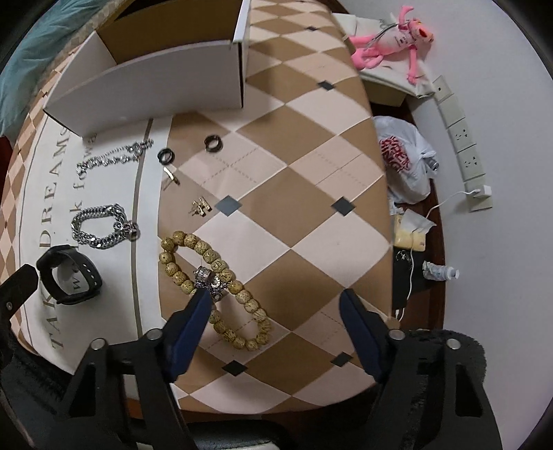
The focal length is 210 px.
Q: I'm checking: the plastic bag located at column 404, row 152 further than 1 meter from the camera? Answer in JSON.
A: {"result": false}
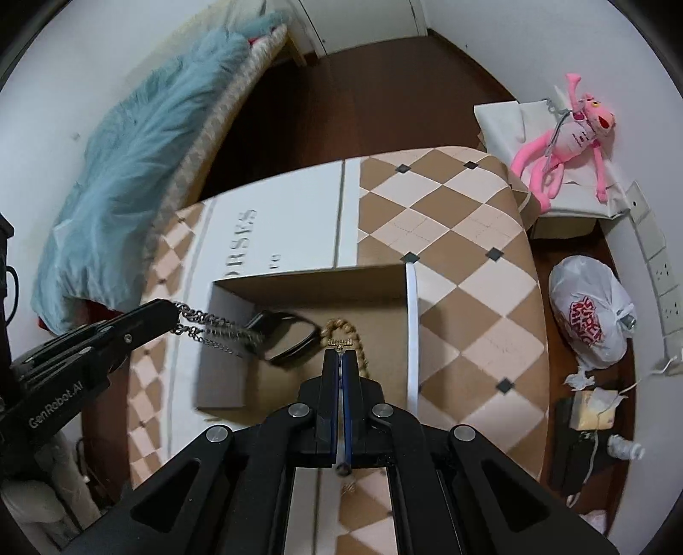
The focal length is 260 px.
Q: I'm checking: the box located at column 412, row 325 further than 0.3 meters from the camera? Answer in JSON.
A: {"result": false}
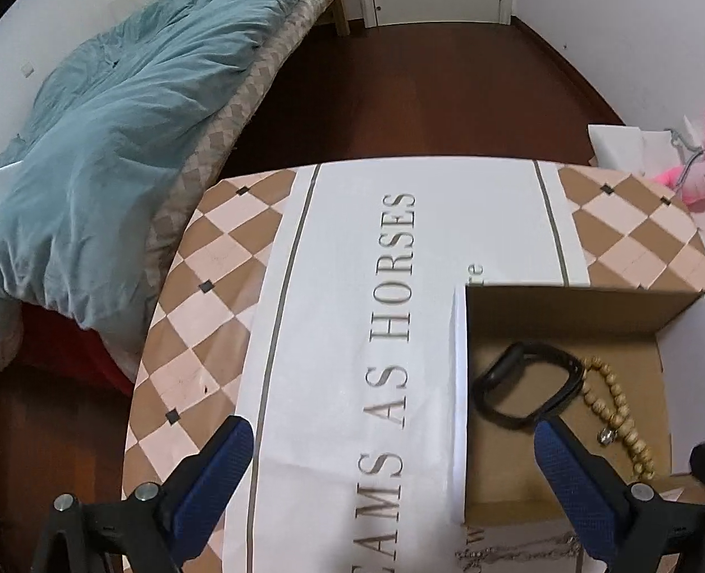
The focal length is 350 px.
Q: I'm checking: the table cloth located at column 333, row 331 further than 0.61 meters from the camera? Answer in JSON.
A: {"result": false}
